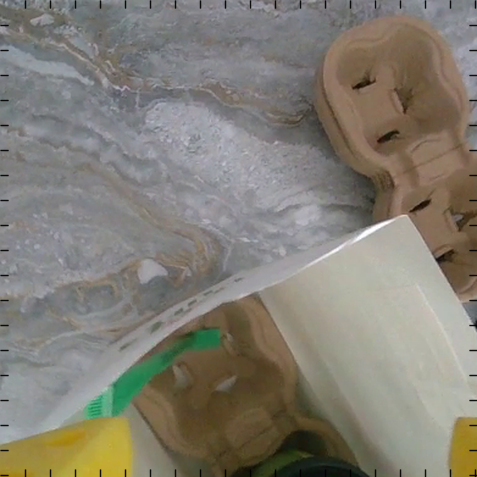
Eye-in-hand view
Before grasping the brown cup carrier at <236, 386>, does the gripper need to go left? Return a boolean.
True
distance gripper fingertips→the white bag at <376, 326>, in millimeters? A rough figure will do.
Approx. 102 mm.
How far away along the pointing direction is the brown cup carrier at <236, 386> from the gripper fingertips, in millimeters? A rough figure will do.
Approx. 217 mm.
